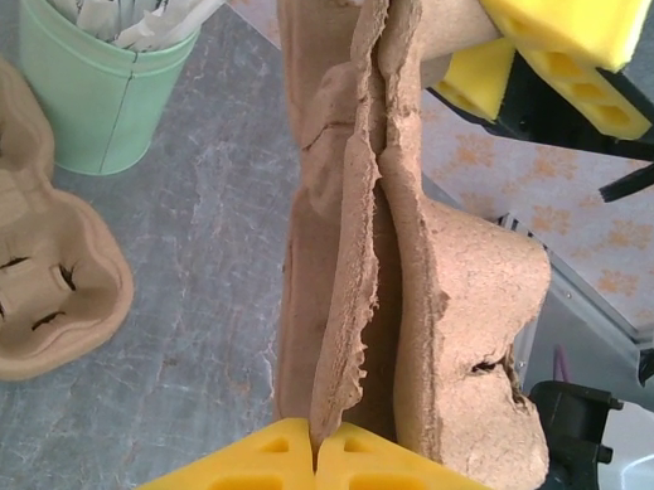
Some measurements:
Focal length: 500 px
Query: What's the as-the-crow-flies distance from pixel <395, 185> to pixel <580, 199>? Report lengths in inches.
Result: 24.1 inches.
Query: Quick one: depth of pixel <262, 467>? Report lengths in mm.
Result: 70 millimeters.
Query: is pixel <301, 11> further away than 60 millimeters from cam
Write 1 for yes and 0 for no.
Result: 1
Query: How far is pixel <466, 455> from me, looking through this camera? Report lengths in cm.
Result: 10.3 centimeters.
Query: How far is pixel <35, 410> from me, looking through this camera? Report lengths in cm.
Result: 32.7 centimeters.
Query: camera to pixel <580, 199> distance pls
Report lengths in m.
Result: 0.626 meters.
